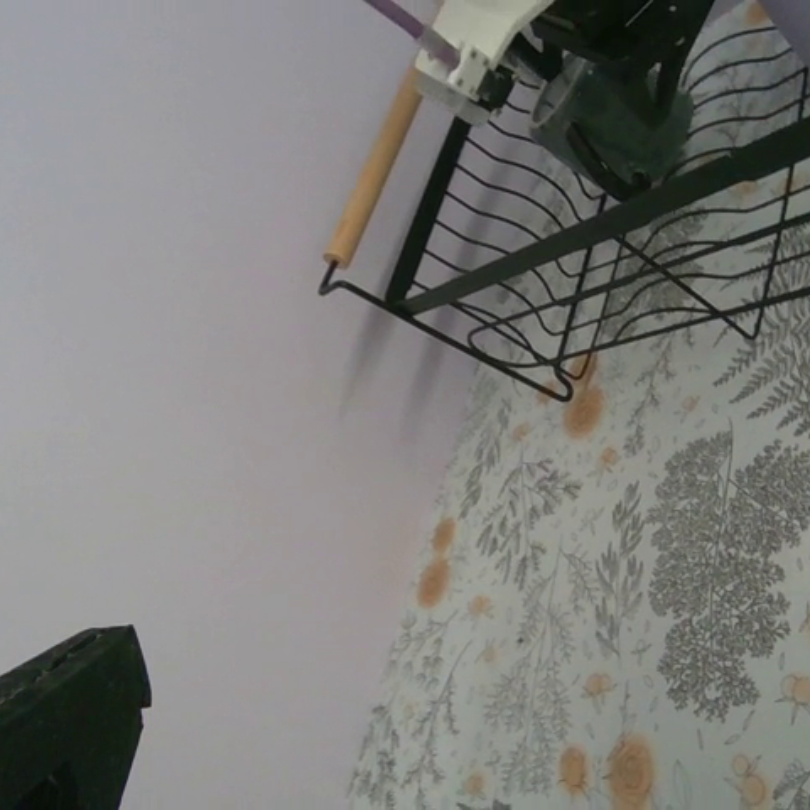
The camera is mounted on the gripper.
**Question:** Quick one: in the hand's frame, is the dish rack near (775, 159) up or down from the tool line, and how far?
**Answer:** 1.6 inches up

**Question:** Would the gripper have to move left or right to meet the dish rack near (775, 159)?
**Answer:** right

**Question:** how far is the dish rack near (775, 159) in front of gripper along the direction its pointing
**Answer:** 7.7 inches

